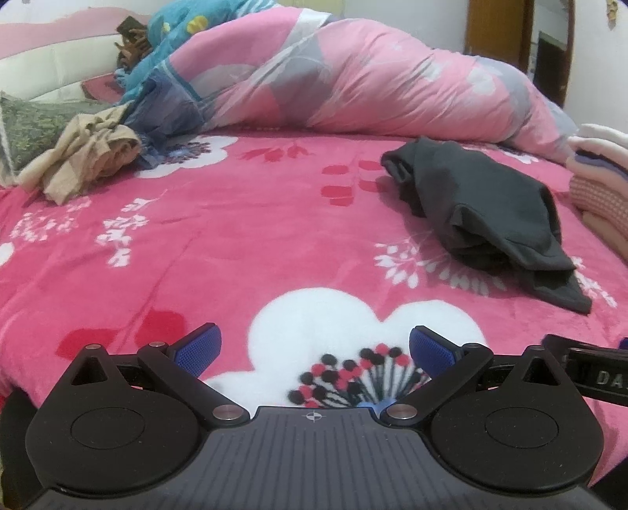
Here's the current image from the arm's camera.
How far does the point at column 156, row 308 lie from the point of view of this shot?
Approx. 8.9 in.
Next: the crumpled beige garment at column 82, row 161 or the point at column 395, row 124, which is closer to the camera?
The crumpled beige garment at column 82, row 161.
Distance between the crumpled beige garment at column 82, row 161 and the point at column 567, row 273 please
Approx. 28.9 in.
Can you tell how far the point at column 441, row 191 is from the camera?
Approx. 10.8 in.
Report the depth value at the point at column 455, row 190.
Approx. 9.8 in.
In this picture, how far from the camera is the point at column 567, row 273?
Approx. 10.1 in.
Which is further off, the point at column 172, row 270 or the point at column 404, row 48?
The point at column 404, row 48.
